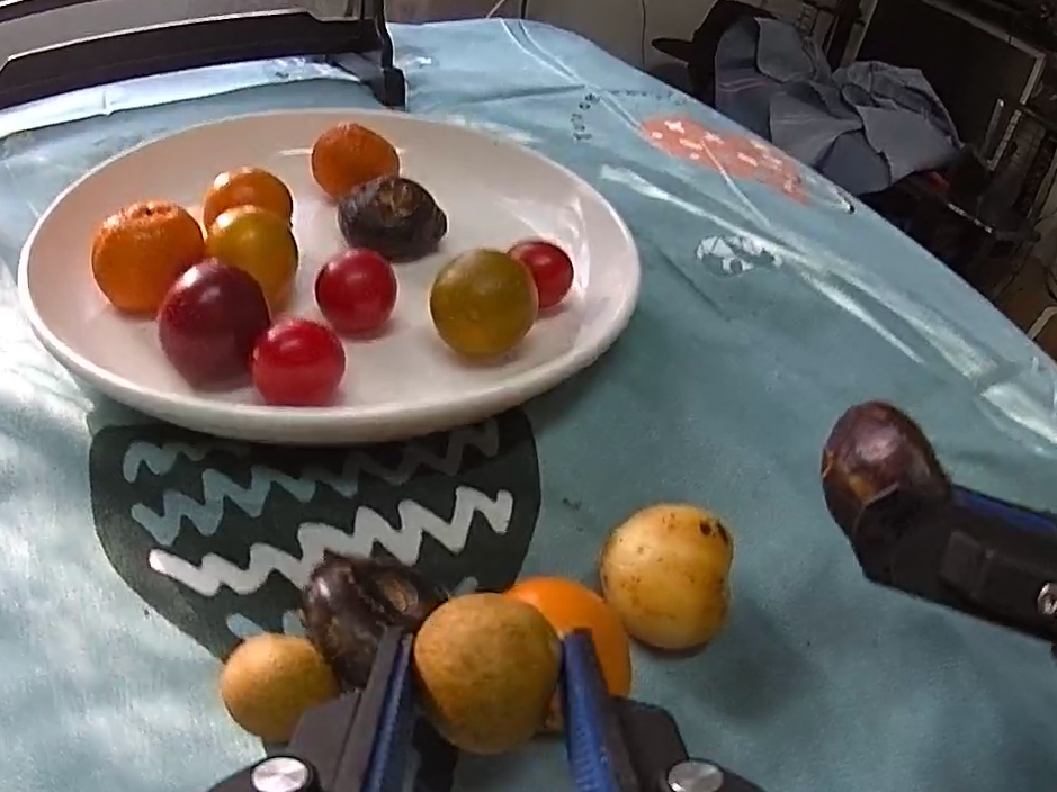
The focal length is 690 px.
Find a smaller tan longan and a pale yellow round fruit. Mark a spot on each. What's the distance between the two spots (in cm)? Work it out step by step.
Smaller tan longan: at (278, 683), depth ≈ 14.4 cm
Pale yellow round fruit: at (665, 574), depth ≈ 17.2 cm
Offset in the image plane ≈ 9.4 cm
Depth offset = 17.2 − 14.4 = 2.8 cm
Distance = √(offset in the image plane² + depth offset²) = √(9.4² + 2.8²) = 9.8 cm
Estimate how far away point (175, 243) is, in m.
0.231
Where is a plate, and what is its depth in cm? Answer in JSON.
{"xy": [596, 207], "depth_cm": 30.4}
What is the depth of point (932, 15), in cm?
100.6
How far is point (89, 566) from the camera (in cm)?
17.9
